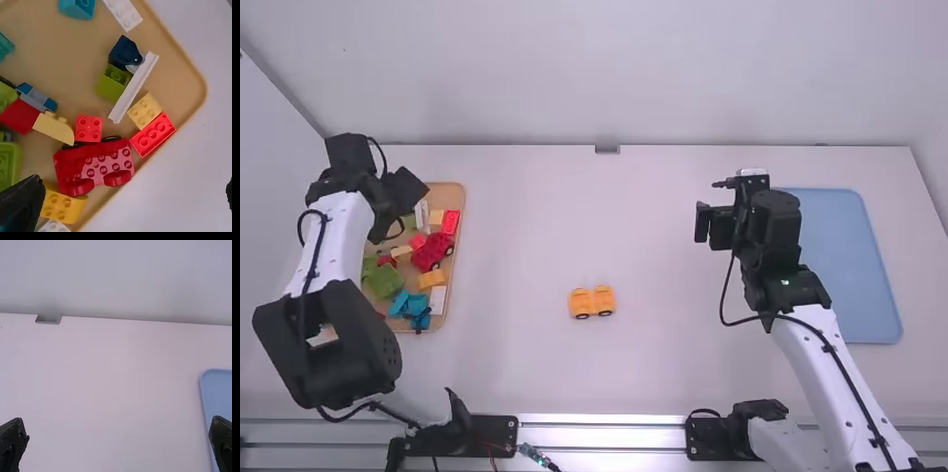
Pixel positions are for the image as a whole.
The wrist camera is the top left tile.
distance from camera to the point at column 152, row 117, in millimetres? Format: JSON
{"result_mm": 252}
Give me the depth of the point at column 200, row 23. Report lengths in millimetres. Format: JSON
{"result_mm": 287}
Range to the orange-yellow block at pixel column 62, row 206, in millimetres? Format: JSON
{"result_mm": 233}
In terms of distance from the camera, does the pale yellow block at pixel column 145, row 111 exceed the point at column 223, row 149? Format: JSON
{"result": false}
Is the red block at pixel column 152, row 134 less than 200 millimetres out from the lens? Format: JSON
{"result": false}
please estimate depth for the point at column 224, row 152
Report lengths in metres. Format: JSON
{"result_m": 0.292}
